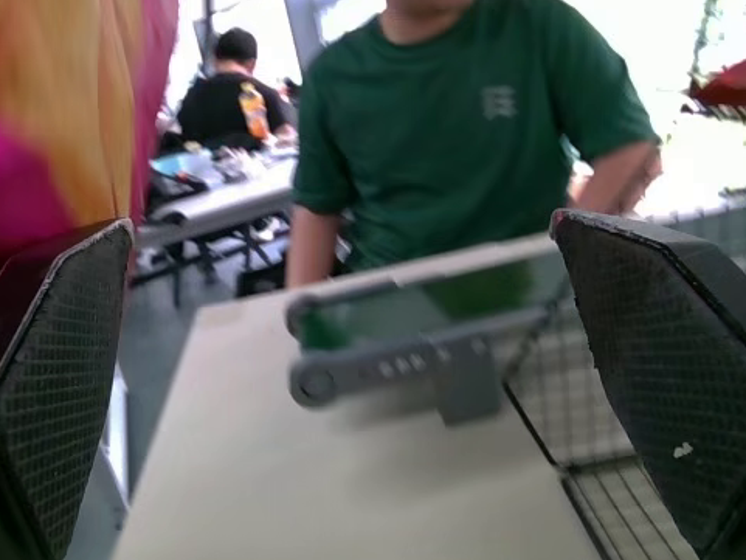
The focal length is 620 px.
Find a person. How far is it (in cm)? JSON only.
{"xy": [469, 131], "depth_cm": 85.2}
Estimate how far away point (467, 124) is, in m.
0.850
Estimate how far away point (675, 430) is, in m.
0.074
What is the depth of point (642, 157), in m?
0.816
